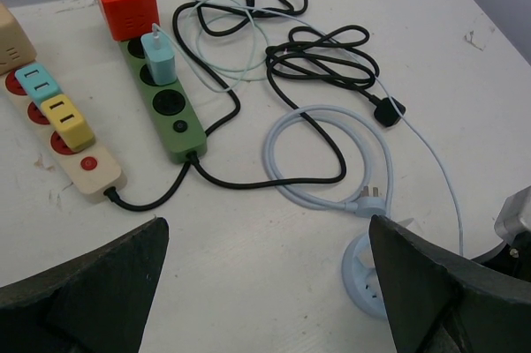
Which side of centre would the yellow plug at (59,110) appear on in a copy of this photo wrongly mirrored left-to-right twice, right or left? Left
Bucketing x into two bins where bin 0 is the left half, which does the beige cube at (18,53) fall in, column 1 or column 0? Column 0
